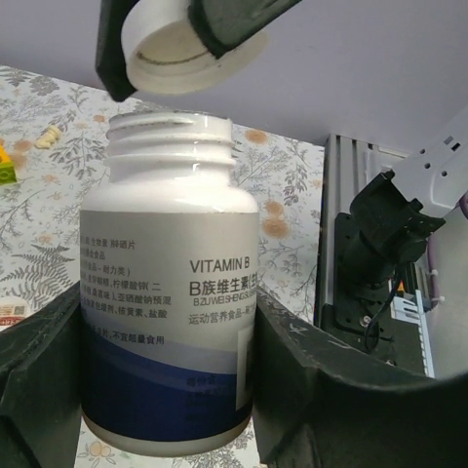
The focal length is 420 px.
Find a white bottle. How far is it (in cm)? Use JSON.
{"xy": [167, 219], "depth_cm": 9.6}
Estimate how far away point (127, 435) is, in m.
0.10
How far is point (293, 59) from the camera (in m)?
0.70
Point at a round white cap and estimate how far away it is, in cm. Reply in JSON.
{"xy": [173, 67], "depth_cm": 11.1}
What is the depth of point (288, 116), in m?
0.78
